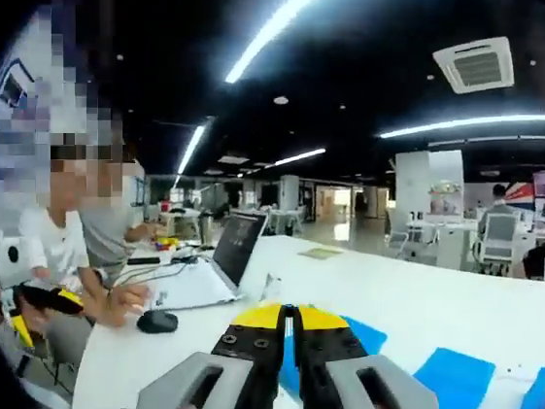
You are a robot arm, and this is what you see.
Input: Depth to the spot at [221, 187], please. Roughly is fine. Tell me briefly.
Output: Somewhere near 520cm.
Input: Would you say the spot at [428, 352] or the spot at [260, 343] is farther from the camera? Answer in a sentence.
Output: That would be the spot at [428, 352].
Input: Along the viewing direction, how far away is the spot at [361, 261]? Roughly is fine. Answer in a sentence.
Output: That's 88cm.
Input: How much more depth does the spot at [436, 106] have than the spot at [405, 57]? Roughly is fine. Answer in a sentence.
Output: The spot at [436, 106] is 62cm farther back.
